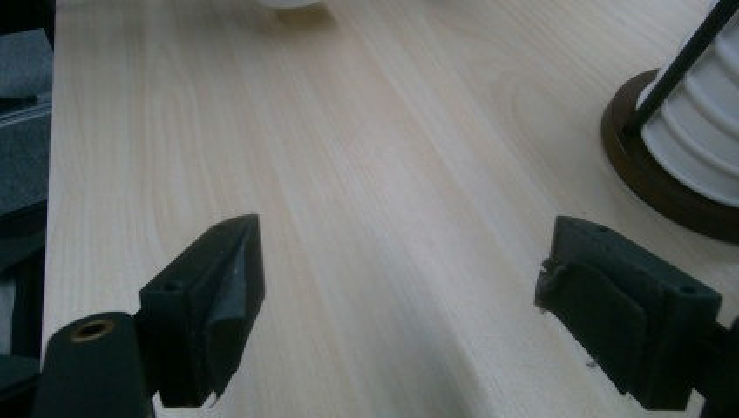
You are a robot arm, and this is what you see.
camera-to-spot at pixel (128, 328) distance: 6.1 centimetres.
the spot at pixel (631, 84) distance from lens: 20.3 centimetres.
the spot at pixel (28, 115) camera depth: 99.3 centimetres.
distance from camera to the spot at pixel (420, 110): 21.4 centimetres.
the spot at pixel (649, 175) depth estimate: 17.3 centimetres.
the spot at pixel (128, 328) to the spot at pixel (28, 115) straight line: 129.4 centimetres.
the spot at pixel (311, 169) depth (from camera): 19.3 centimetres.
